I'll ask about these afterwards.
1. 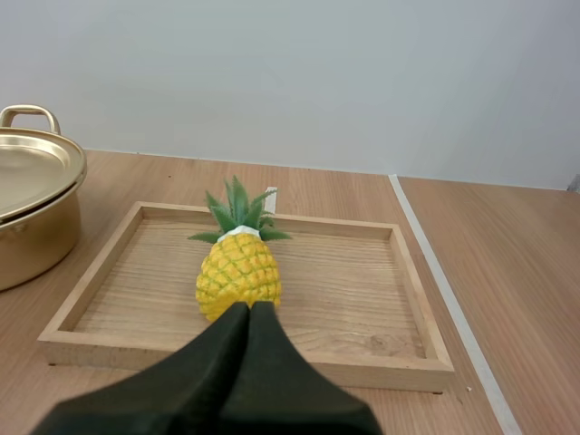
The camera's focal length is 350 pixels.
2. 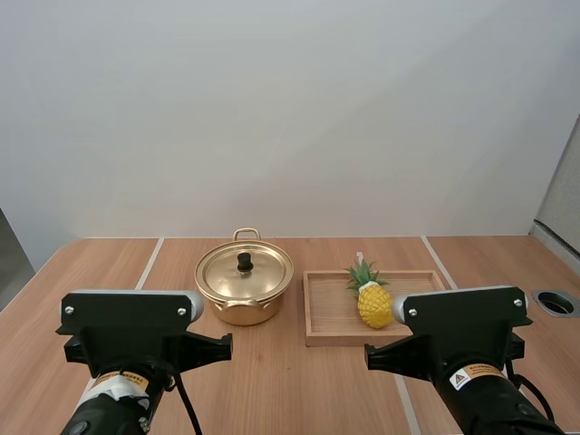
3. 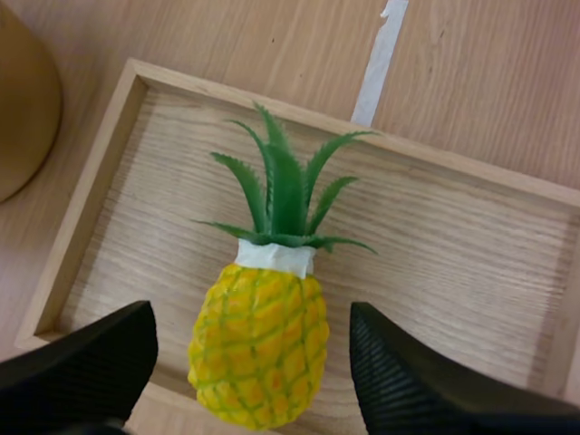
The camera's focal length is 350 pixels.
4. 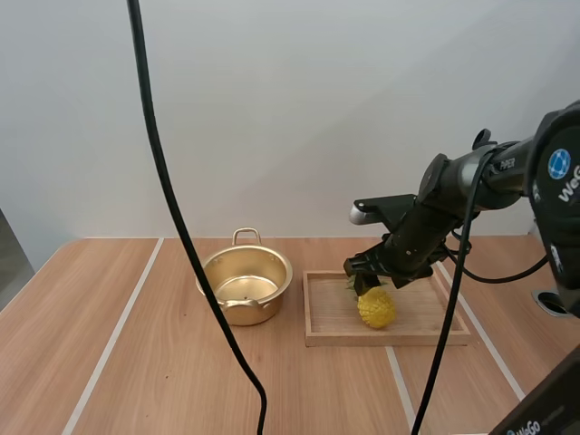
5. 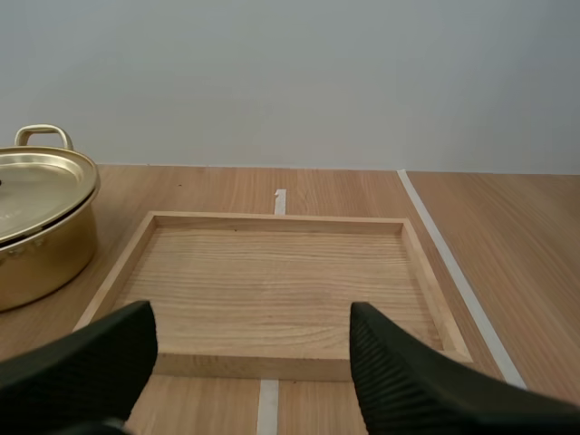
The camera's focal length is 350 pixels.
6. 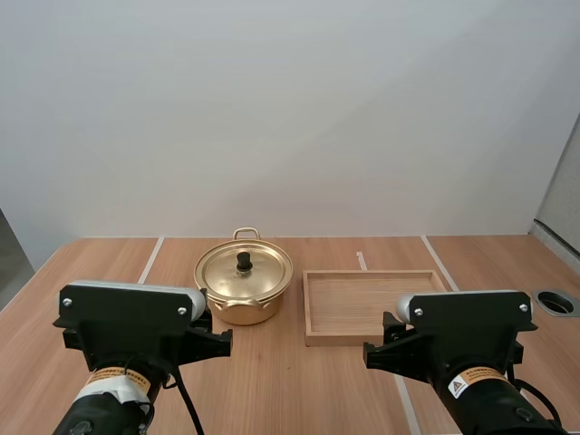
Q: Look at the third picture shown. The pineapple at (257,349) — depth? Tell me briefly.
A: 12.4 cm, roughly.
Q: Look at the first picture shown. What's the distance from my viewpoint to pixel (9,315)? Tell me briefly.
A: About 25.2 cm.
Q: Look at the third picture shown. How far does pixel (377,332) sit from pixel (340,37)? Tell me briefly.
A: Estimated: 17.9 cm.
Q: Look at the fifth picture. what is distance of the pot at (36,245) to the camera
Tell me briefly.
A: Somewhere near 25.3 cm.
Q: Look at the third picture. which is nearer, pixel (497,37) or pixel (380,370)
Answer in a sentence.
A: That would be pixel (380,370).
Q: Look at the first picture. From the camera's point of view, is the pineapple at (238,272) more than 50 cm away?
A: no
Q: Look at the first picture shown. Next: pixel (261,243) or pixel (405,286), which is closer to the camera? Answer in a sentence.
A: It looks like pixel (261,243) is nearer.
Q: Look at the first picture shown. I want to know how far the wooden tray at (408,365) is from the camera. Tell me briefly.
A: Depth: 22.0 cm.
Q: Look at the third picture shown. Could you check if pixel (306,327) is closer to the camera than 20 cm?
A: yes
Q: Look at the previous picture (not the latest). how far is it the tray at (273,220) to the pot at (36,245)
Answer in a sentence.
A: It's about 19.2 cm.
